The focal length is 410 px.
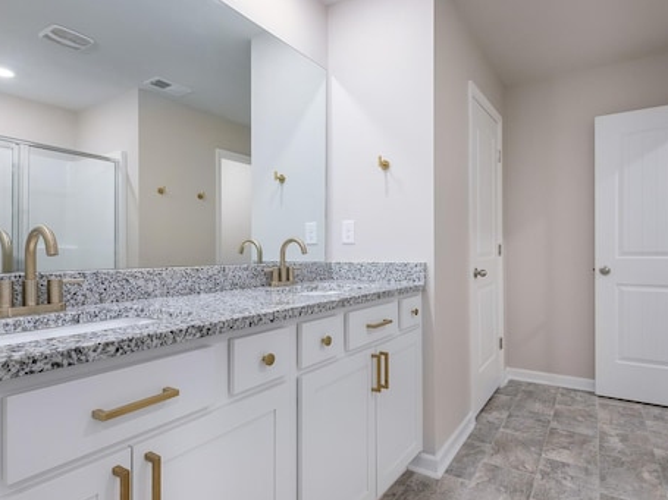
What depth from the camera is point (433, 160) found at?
1865 millimetres

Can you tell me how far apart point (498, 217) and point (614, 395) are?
4.75 ft

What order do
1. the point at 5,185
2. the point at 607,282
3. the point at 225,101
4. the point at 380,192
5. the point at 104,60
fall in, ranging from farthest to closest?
the point at 607,282 → the point at 380,192 → the point at 225,101 → the point at 104,60 → the point at 5,185

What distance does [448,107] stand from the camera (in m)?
2.04

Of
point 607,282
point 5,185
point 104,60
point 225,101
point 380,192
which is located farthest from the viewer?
point 607,282

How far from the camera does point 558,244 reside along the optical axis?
9.69ft

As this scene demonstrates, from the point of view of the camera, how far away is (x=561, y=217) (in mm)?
2945

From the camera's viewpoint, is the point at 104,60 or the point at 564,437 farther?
the point at 564,437

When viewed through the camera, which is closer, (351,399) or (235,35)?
(351,399)

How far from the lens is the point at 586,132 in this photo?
2852 millimetres

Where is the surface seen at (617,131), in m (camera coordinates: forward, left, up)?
(2.65, -1.91, 0.80)

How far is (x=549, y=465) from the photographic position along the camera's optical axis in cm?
183

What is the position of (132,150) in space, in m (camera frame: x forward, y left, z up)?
(1.37, 0.64, 0.32)

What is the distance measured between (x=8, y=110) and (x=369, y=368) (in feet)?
4.18

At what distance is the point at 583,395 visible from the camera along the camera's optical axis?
8.94ft

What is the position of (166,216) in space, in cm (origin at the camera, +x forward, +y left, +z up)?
(148, 58, 12)

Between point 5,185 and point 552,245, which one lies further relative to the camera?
point 552,245

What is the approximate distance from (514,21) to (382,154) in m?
1.20

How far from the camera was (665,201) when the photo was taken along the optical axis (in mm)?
2490

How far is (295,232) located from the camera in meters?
2.07

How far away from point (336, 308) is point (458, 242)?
1119 mm

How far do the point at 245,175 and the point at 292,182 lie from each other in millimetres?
314

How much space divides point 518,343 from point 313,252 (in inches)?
77.8
